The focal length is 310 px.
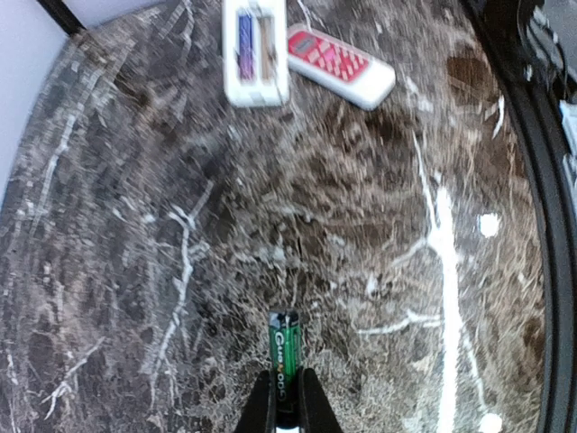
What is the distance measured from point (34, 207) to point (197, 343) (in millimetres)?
305

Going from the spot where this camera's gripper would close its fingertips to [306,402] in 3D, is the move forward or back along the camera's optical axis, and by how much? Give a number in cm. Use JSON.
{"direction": "back", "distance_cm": 2.2}

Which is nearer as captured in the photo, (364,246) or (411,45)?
(364,246)

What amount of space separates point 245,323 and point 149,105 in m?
0.273

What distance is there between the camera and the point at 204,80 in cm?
33.0

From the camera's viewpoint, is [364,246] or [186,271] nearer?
[364,246]

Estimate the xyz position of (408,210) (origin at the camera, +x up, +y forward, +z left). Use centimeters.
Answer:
(0.6, 24.9, -10.9)

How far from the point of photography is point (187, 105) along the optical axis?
324 mm

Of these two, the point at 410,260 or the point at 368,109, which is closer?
the point at 410,260

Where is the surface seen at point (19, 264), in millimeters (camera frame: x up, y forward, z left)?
(-64, 313, 355)

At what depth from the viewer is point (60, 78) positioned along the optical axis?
409 mm

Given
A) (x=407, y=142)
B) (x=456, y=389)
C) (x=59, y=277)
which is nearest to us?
(x=456, y=389)

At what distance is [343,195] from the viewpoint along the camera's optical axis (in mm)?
263

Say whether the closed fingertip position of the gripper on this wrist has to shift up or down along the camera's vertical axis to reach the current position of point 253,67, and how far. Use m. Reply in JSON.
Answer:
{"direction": "up", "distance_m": 0.140}

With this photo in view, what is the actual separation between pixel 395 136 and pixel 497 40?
215 mm

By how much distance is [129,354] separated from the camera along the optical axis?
255mm

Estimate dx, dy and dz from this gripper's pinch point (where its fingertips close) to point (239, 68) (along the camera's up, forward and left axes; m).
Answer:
(0.139, 0.069, 0.026)

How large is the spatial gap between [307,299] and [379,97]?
19.8 cm

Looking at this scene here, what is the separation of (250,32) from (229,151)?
148mm

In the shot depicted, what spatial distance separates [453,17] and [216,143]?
1.131 ft

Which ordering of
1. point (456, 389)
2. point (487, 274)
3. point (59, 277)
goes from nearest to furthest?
point (456, 389)
point (487, 274)
point (59, 277)

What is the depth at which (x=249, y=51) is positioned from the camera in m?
0.160

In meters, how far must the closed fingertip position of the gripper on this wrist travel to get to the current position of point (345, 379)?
0.156

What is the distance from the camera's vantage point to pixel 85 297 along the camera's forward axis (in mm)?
281

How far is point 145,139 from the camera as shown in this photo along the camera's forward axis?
0.321 meters

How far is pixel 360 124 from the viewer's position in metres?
0.279

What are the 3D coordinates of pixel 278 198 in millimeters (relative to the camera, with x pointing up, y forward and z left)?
(16, 273, 2)
